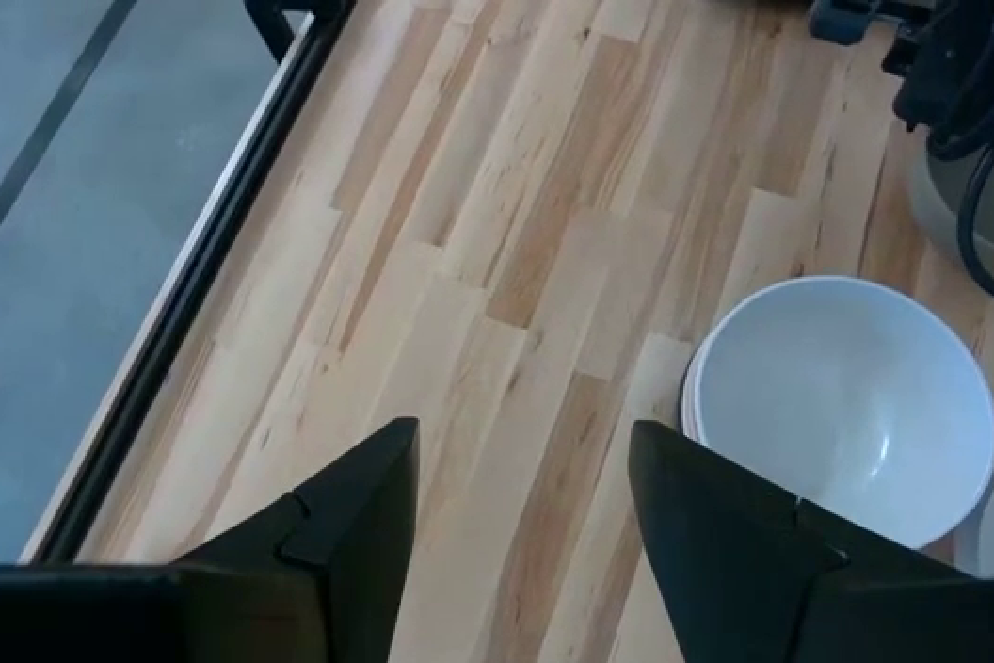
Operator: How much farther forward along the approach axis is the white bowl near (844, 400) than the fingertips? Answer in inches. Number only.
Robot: 10.1
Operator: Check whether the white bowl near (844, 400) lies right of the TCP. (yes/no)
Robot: Yes.
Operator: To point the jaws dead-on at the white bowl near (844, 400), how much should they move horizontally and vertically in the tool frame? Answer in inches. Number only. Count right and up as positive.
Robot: (8.7, -4.3)
